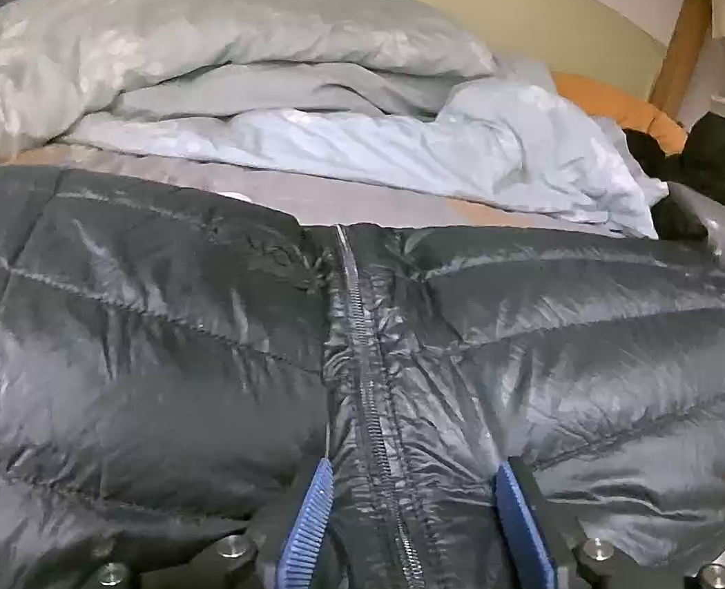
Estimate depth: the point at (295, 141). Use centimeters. The point at (295, 141) sits about 45.9 centimeters away.
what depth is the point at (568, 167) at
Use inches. That's 22.4 inches.
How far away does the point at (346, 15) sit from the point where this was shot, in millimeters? Approximately 583 millimeters.
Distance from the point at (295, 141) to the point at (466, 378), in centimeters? About 39.8 centimeters.
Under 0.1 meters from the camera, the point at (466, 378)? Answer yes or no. no
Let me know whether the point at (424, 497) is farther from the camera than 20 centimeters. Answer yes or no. no
